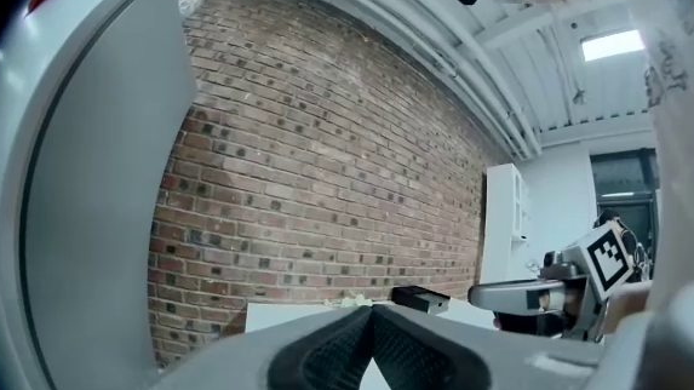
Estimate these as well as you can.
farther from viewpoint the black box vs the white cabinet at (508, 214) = The white cabinet
